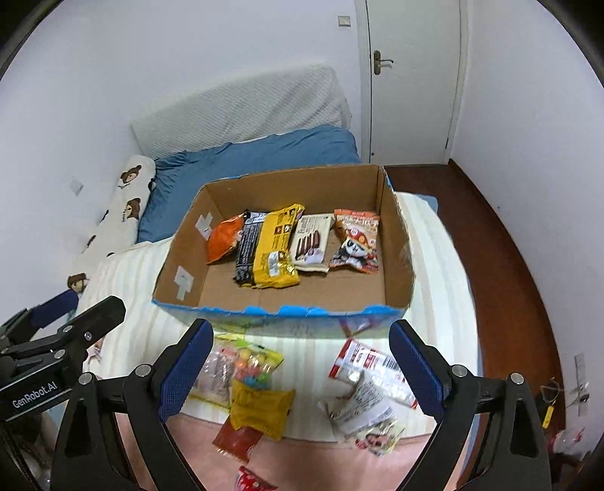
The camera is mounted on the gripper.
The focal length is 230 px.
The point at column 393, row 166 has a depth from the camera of 173cm.
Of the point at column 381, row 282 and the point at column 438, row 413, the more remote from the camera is the point at column 381, row 282.
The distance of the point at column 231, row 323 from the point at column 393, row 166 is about 186cm.
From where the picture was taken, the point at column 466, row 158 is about 143cm away.
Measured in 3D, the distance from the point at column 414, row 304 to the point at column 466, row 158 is 180cm.
